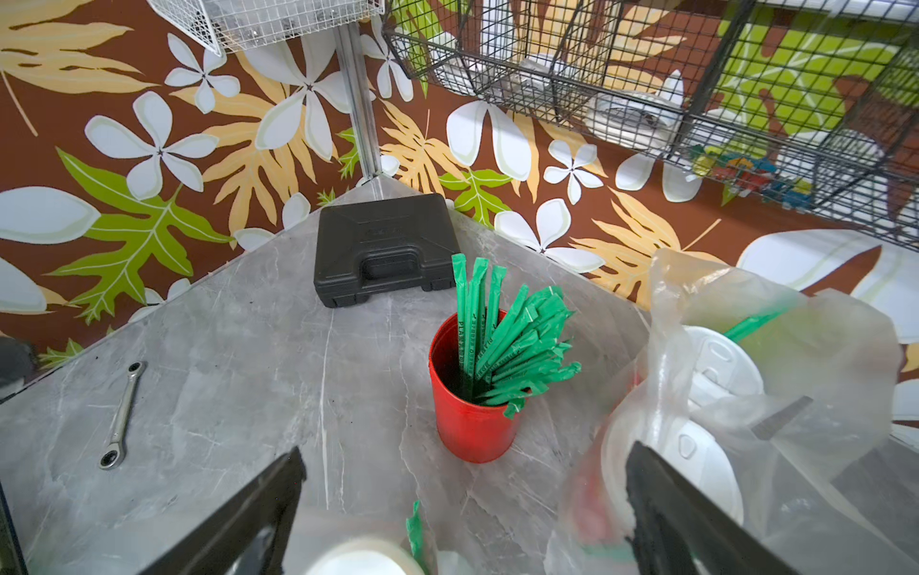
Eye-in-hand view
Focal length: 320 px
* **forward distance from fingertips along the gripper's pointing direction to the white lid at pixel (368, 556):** 3.9 cm
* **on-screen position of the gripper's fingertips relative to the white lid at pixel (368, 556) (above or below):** above
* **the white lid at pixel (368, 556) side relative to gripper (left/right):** left
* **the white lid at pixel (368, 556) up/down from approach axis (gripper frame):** 12.6 cm down
